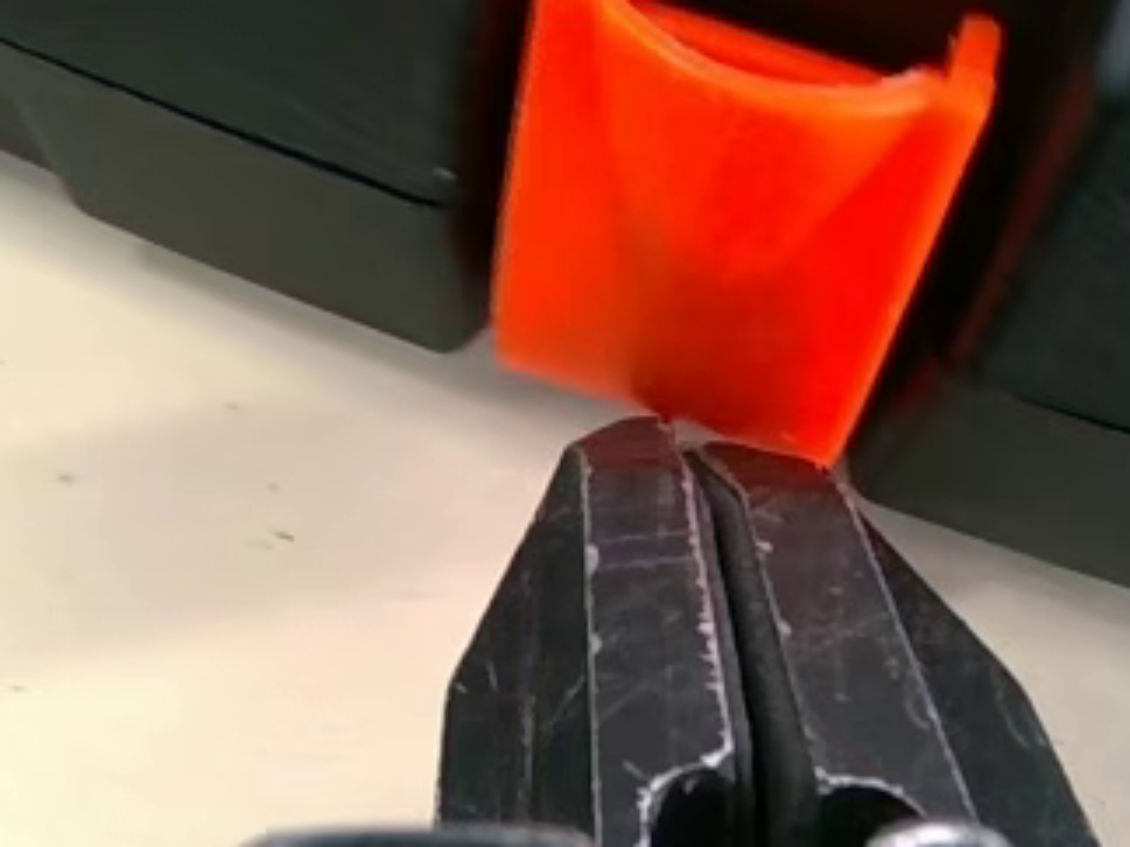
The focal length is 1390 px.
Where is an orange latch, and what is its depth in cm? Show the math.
Position in the image: (725, 218)
Endpoints: (512, 121), (933, 251)
Apparent size = √((933 - 512)² + (251 - 121)²) = 441 px
Actual size ≈ 2.7 cm
Distance from the camera = focal length × actual size / apparent size = 1390 × 2.7 / 441 = 8.5 cm
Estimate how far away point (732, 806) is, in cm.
6.2
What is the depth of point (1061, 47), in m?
0.08
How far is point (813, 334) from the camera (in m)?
0.09
